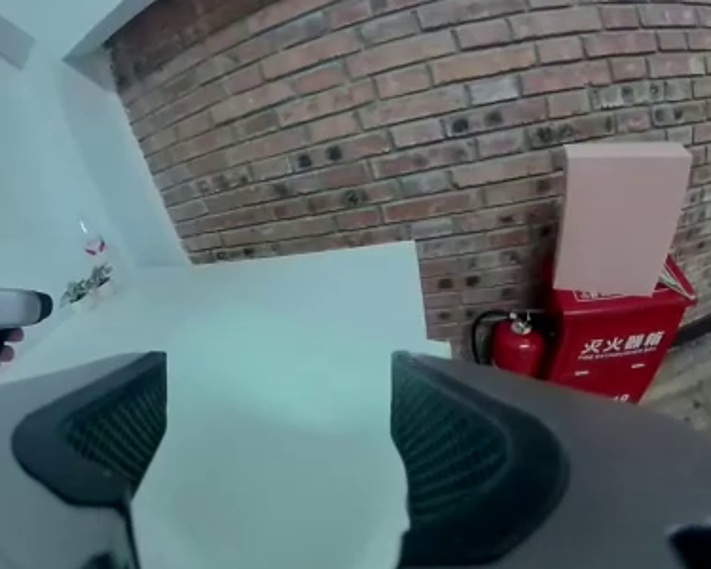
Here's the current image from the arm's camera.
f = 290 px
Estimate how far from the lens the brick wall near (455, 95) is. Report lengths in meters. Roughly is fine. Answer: Around 0.54 m.
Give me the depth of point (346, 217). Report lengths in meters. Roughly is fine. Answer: About 0.73 m.
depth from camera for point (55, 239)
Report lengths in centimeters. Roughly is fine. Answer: The camera is 49 cm from point (55, 239).
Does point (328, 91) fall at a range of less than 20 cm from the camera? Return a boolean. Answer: false
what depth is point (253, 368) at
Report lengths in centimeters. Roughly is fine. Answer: 36 cm or so.
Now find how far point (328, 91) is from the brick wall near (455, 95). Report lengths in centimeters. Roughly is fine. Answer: Looks like 28 cm.
